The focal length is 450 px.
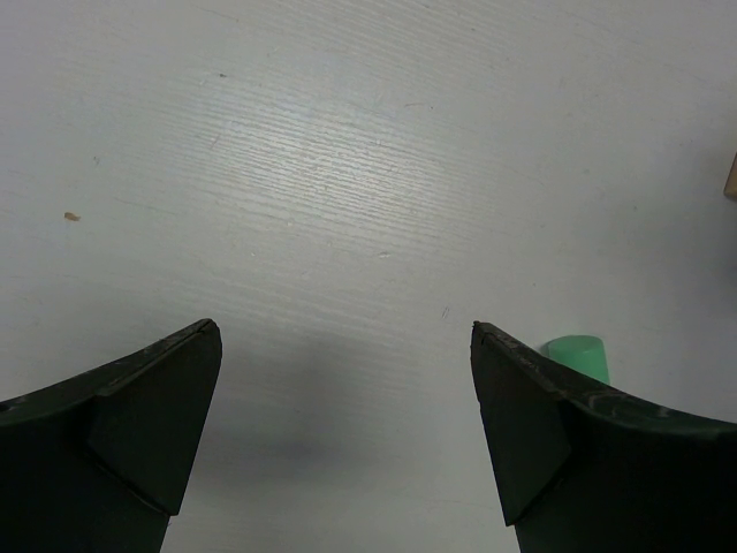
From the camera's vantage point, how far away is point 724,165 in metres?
0.291

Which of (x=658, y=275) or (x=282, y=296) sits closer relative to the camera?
(x=282, y=296)

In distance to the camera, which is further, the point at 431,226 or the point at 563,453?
the point at 431,226

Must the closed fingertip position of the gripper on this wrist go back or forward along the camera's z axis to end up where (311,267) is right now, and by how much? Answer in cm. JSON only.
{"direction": "forward", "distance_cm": 9.3}

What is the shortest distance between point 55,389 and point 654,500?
10.2cm

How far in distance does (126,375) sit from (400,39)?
0.224 metres

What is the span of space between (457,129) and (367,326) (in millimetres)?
121

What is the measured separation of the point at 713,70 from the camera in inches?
11.21

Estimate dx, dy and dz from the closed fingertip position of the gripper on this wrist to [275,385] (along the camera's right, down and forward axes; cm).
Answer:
(-4.0, 3.9, 9.4)

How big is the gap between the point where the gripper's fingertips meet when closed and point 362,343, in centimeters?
10.3

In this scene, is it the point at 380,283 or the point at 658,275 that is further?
the point at 658,275

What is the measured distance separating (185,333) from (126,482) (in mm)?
45

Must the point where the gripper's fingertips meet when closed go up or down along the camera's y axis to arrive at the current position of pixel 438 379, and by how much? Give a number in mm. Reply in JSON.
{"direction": "down", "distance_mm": 40}

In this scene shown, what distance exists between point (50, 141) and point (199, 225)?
0.258ft

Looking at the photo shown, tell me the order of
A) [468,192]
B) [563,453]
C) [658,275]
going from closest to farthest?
[563,453], [468,192], [658,275]

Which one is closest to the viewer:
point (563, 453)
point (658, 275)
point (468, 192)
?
point (563, 453)

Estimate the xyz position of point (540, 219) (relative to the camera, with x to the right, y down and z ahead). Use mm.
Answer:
(107, -36, 268)

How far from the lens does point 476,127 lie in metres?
0.256

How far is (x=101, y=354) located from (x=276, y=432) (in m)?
0.098

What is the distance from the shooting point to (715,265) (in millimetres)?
295

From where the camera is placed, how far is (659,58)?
0.907ft

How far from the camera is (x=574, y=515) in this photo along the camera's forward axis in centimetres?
7.7

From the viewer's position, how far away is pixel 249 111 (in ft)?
0.758

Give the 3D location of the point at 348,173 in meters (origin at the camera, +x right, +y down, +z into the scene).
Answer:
(-0.006, -0.058, 0.243)

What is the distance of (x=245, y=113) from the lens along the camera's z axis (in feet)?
0.757

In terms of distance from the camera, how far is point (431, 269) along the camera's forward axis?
0.256m

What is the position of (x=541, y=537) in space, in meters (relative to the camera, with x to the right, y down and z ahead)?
(0.037, 0.052, 0.091)
